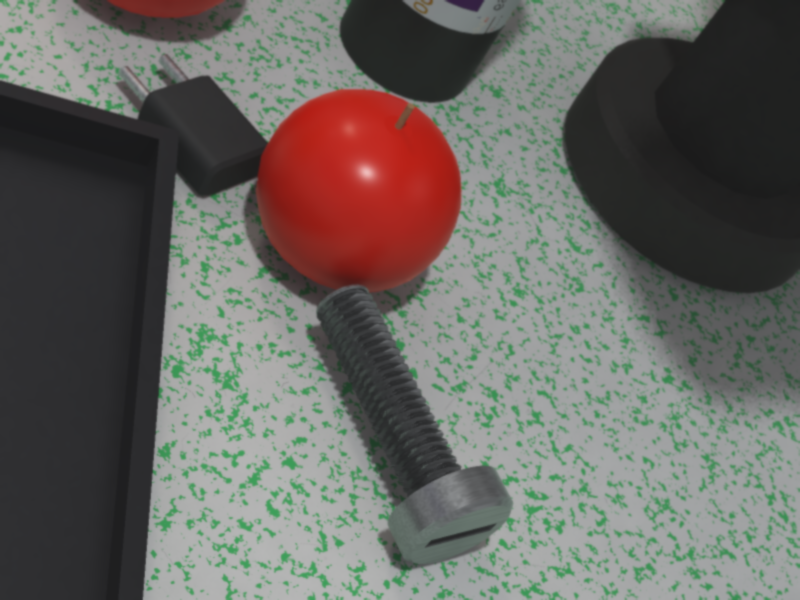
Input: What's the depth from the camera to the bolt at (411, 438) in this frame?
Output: 46.1 cm
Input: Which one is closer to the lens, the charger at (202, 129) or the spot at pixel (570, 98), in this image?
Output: The charger at (202, 129)
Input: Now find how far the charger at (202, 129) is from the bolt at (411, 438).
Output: 13.9 cm
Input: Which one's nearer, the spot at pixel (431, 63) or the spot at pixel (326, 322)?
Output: The spot at pixel (326, 322)
